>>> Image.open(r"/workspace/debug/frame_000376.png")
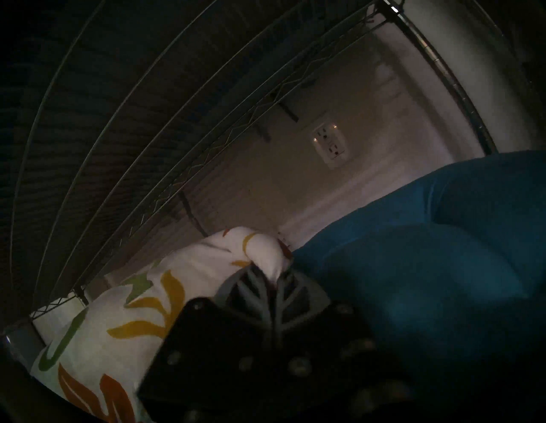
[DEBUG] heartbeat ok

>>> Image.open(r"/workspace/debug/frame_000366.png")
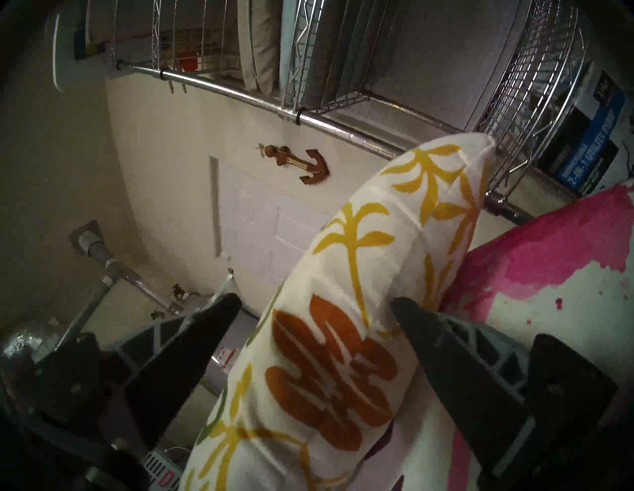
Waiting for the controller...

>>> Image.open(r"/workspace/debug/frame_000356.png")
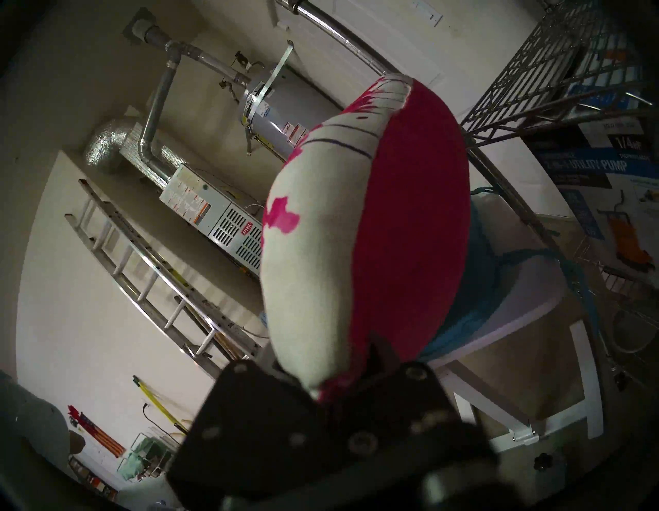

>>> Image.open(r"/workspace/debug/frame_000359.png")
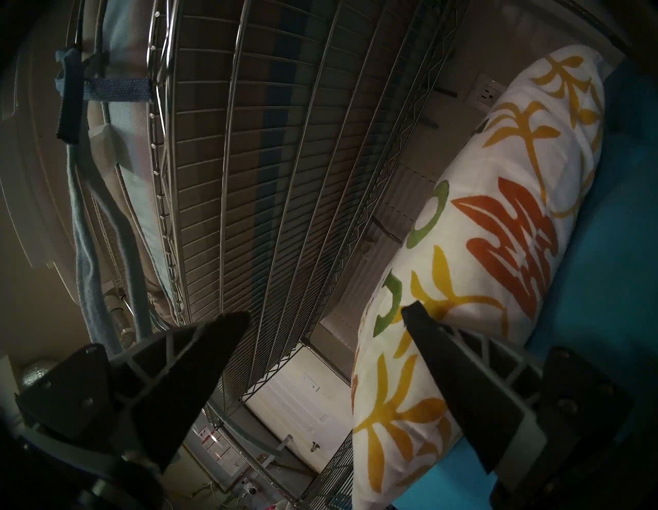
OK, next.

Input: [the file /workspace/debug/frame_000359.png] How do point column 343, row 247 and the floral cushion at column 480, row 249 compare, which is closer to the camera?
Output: It's the floral cushion at column 480, row 249.
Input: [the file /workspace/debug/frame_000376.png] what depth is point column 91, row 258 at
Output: Looks like 48.9 centimetres.
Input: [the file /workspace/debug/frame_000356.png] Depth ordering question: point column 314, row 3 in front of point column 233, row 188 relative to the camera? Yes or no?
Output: Yes
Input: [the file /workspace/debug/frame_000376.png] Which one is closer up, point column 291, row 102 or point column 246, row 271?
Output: I'd say point column 246, row 271.
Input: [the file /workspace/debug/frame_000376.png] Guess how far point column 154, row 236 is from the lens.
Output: Estimated at 66.0 centimetres.
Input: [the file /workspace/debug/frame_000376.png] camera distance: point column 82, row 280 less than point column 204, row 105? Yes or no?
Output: No
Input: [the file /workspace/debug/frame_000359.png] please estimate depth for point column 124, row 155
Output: Close to 18.4 centimetres.
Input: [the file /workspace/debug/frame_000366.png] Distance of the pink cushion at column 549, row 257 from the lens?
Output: Roughly 11.9 centimetres from the viewpoint.
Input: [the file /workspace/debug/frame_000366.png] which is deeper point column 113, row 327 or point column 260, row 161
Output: Point column 113, row 327 sits farther back.
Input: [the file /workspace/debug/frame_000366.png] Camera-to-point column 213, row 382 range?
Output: The camera is 162.4 centimetres from point column 213, row 382.
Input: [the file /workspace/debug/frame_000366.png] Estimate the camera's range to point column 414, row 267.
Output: Roughly 12.7 centimetres from the viewpoint.
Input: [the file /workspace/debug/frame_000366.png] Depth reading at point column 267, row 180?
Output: Roughly 119.0 centimetres from the viewpoint.
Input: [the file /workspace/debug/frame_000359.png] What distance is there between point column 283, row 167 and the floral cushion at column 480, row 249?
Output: The distance is about 21.5 centimetres.
